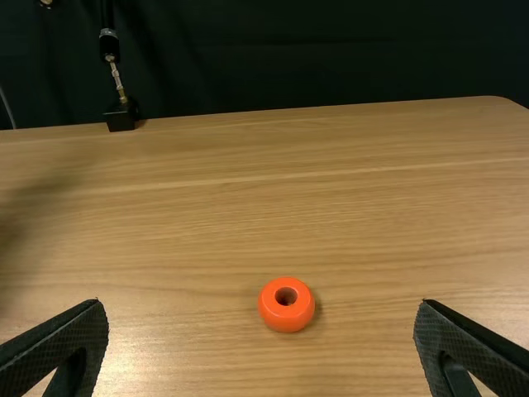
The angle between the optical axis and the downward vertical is 53°.
